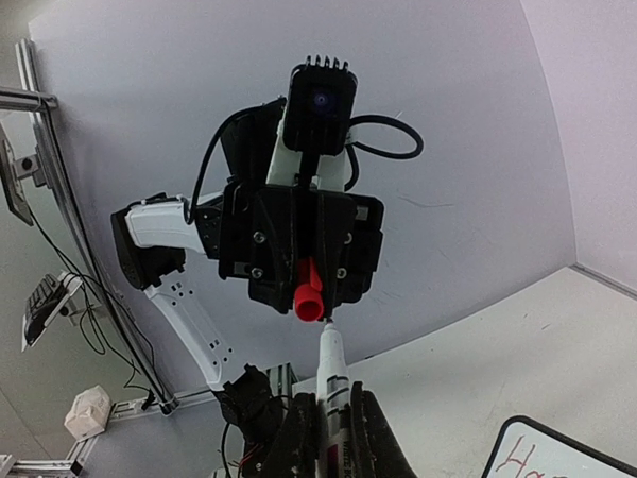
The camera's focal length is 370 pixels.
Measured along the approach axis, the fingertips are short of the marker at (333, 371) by 0.5 inches.
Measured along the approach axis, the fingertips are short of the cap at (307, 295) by 2.0 inches.
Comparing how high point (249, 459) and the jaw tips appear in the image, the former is lower.
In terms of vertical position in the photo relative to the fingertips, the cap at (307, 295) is further up.
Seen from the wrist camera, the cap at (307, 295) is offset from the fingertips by 0.5 inches left.
